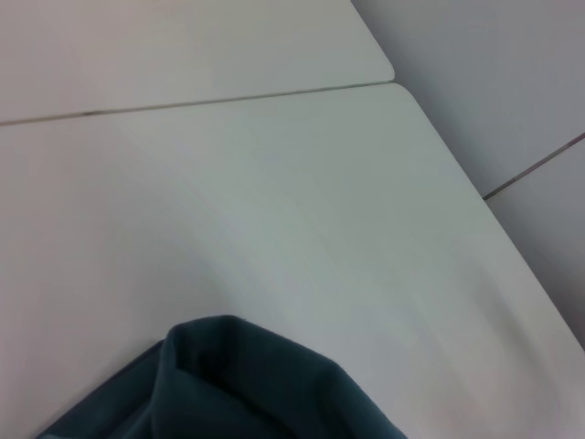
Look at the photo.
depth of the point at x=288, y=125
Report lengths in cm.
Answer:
55.5 centimetres
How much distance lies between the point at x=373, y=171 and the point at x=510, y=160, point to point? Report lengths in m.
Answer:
0.211 metres
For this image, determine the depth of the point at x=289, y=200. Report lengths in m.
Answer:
0.503 metres
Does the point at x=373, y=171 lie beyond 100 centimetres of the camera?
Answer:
No
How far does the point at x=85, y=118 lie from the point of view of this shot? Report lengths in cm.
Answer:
41.6 centimetres
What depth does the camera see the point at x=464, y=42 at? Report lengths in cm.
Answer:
69.5 centimetres
